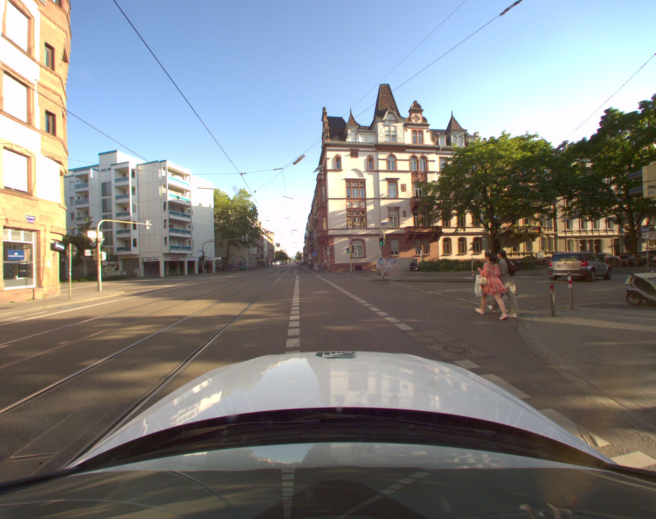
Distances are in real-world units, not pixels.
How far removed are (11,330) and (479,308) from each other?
1273 cm

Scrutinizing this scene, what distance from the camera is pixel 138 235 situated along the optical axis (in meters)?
39.9

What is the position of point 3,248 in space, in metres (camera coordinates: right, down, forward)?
(-14.81, -0.44, 11.04)

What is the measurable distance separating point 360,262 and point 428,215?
10.3 metres

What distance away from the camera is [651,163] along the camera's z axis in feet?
13.4

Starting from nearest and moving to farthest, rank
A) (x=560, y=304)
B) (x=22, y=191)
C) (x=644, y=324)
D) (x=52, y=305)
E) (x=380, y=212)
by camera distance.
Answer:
(x=644, y=324) → (x=560, y=304) → (x=52, y=305) → (x=22, y=191) → (x=380, y=212)

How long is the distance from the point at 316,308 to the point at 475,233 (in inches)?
1394

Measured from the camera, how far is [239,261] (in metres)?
65.2

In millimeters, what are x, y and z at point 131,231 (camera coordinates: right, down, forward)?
(-31904, -4150, 38872)

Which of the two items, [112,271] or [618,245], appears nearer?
[112,271]

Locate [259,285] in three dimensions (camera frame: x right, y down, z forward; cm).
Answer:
(-497, 188, 1675)

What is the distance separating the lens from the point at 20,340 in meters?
5.61

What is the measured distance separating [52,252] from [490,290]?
20.8 meters

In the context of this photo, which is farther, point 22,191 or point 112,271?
point 112,271

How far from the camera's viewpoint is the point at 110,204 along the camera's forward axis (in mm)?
38988

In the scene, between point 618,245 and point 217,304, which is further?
point 618,245

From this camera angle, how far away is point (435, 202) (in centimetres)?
2709

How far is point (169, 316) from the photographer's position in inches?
295

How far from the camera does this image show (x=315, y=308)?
771 cm

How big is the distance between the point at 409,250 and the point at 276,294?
26220 millimetres

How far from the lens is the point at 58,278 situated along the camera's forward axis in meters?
14.8

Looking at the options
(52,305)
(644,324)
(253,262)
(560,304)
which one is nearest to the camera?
(644,324)

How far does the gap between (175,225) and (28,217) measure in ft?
106
